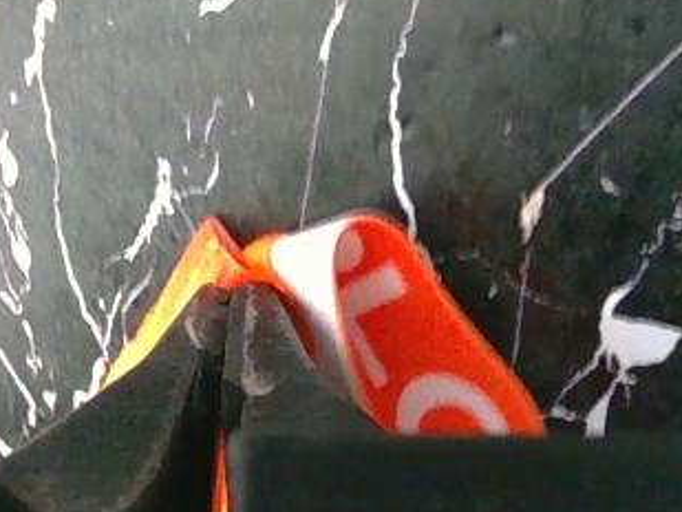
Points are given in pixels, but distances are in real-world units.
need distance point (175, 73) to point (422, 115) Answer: ~4.4 cm.
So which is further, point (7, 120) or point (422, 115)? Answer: Point (7, 120).
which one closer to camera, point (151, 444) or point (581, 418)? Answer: Point (151, 444).
